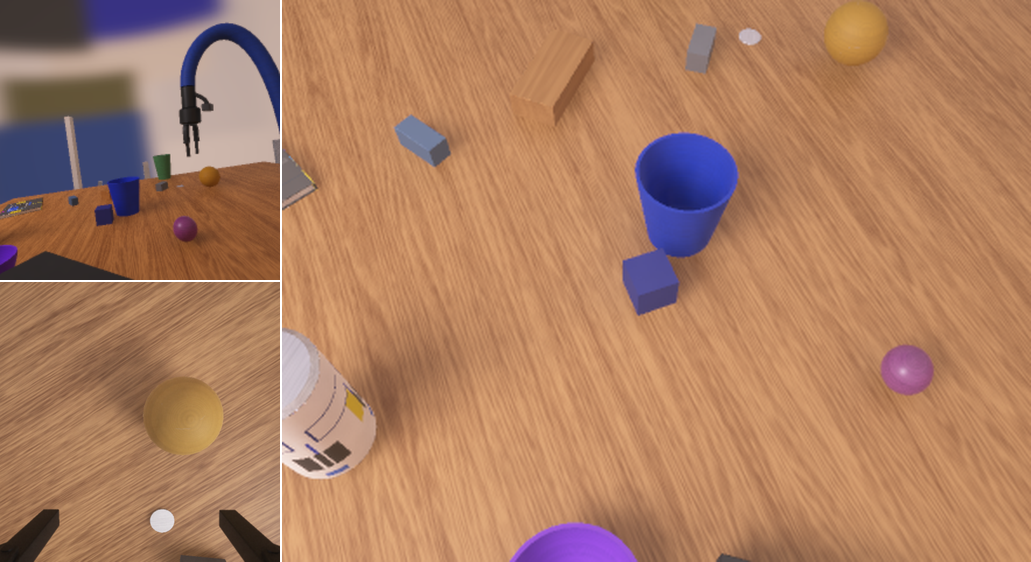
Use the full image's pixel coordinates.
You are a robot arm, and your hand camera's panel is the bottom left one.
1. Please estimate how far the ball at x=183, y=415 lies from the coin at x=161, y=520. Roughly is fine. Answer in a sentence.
My estimate is 0.13m.
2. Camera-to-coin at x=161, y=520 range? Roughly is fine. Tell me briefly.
Depth: 0.25m.
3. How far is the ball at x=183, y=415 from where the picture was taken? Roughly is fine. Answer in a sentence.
The camera is 0.18m from the ball at x=183, y=415.
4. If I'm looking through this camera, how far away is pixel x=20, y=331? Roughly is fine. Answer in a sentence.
The depth is 0.23m.
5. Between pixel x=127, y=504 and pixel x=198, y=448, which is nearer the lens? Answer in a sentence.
That would be pixel x=198, y=448.
